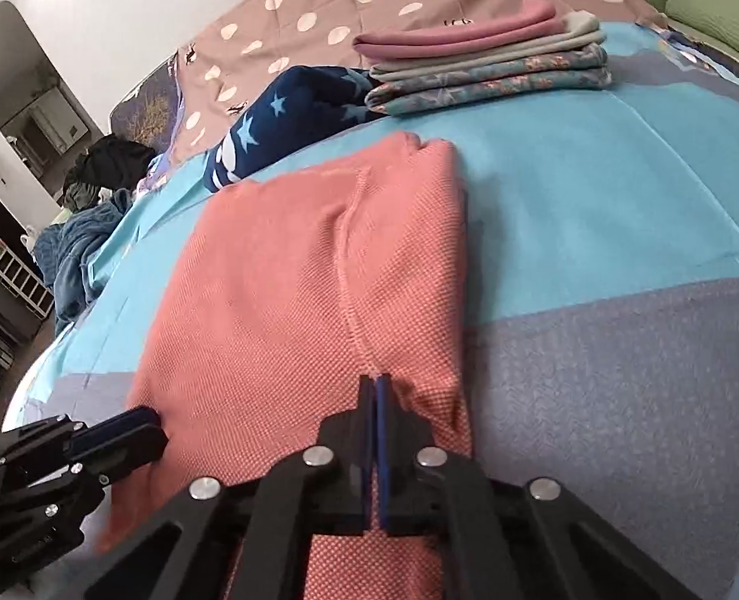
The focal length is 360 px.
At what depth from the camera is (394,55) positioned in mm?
264

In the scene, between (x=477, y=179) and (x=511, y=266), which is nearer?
(x=511, y=266)

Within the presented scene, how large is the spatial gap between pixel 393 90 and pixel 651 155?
8.14 inches

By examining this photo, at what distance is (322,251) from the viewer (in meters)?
0.17

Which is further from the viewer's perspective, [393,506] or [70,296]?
[70,296]

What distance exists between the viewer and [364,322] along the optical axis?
0.14 metres

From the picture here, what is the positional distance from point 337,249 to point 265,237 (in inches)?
2.20

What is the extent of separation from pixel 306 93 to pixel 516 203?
30.5cm

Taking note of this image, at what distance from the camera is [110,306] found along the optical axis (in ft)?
1.15

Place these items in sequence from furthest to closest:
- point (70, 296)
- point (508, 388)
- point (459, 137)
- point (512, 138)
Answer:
1. point (70, 296)
2. point (459, 137)
3. point (512, 138)
4. point (508, 388)

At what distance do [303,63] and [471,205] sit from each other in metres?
0.87

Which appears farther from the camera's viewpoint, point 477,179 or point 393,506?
point 477,179

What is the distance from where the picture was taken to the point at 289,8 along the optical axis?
850 millimetres

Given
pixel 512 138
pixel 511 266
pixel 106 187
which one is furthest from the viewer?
pixel 106 187

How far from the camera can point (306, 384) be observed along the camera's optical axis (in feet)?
0.43

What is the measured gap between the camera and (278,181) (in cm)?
23.3

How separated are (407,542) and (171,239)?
39.4 centimetres

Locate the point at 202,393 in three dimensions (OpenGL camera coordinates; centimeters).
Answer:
(-7.5, -4.3, -14.9)

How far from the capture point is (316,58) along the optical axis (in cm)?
77.7

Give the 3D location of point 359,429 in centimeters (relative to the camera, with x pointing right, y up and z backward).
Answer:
(-0.3, -3.4, -9.2)

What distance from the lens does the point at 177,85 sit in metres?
1.06

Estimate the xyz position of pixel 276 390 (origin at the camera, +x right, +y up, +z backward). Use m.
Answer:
(-0.036, -0.035, -0.135)

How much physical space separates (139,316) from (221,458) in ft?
0.73
